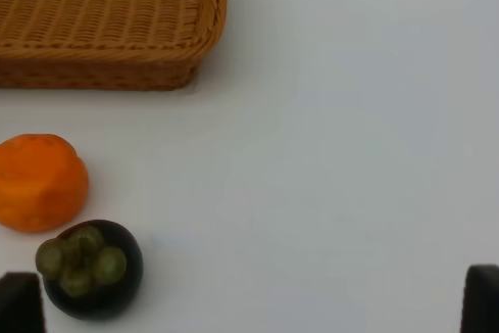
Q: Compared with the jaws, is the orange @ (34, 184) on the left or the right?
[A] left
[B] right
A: [A]
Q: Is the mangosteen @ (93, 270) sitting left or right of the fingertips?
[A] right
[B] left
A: [B]
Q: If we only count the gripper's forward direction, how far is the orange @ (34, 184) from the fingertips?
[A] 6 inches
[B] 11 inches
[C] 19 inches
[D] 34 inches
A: [B]
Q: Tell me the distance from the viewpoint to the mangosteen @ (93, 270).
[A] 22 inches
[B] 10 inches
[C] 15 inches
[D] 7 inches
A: [C]
